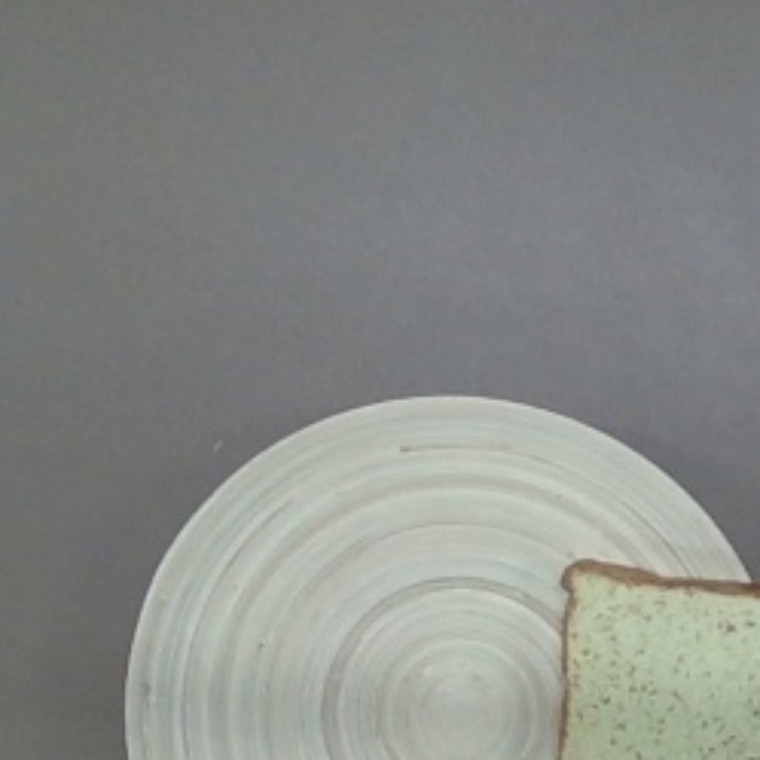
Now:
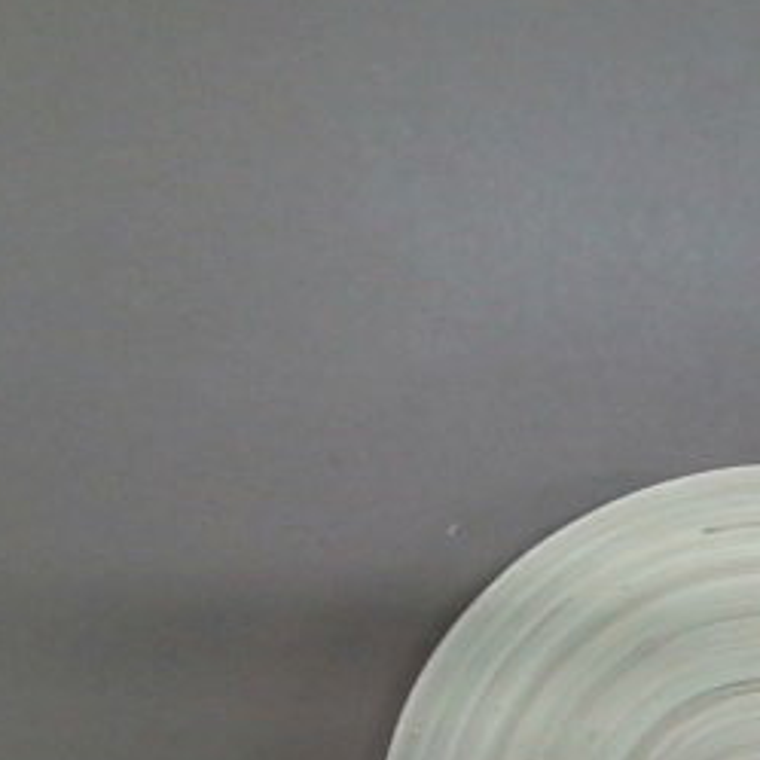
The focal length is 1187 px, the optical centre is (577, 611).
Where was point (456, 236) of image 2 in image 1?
[224, 209]
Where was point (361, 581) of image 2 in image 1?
[141, 483]
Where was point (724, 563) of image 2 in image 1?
[420, 477]
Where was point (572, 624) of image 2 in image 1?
[296, 520]
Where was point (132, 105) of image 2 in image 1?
out of view
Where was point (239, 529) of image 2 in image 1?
[44, 436]
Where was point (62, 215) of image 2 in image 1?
out of view
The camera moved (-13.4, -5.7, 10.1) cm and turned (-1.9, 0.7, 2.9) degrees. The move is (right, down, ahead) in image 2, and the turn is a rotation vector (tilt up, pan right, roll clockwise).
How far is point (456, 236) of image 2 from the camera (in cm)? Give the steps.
Same point in image 1: (224, 209)
Lens distortion: small
Without the rotation = (224, 209) rotated by (1.9, -0.7, -2.9) degrees = (183, 182)
Disparity in x = 183 − 456 = -273 px
Pixels from centre = 183 − 577 = -394 px
Depth = (focal length × move right − pixels from centre × move ahead) / disparity = (1187 × (-13.4) − (-394) × 10.1) / (-273) = (-15905.8 − (-3979.4)) / (-273) = -11926.4 / (-273) = 43.7 cm
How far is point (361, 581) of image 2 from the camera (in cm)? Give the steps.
Same point in image 1: (141, 483)
Lens distortion: small
Without the rotation = (141, 483) rotated by (1.9, -0.7, -2.9) degrees = (116, 465)
Disparity in x = 116 − 361 = -245 px
Pixels from centre = 116 − 577 = -461 px
Depth = (focal length × move right − pixels from centre × move ahead) / disparity = (1187 × (-13.4) − (-461) × 10.1) / (-245) = (-15905.8 − (-4656.1)) / (-245) = -11249.7 / (-245) = 45.9 cm
